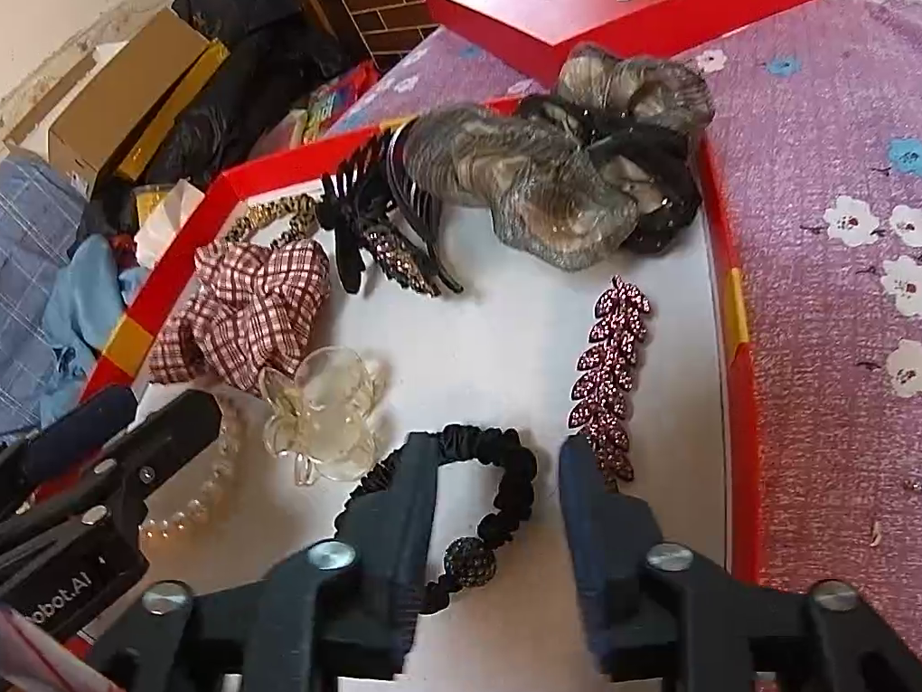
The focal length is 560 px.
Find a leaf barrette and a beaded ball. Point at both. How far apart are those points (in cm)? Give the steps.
Leaf barrette: at (613, 370), depth ≈ 15.5 cm
Beaded ball: at (471, 563), depth ≈ 13.1 cm
Difference in the image plane ≈ 6.2 cm
Depth difference = 15.5 - 13.1 = 2.4 cm
Total distance = √(difference in the image plane² + depth difference²) = √(6.2² + 2.4²) = 6.6 cm
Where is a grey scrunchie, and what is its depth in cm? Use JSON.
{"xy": [559, 180], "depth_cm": 16.1}
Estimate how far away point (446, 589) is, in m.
0.130
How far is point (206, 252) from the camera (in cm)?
22.6
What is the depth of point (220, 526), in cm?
16.9
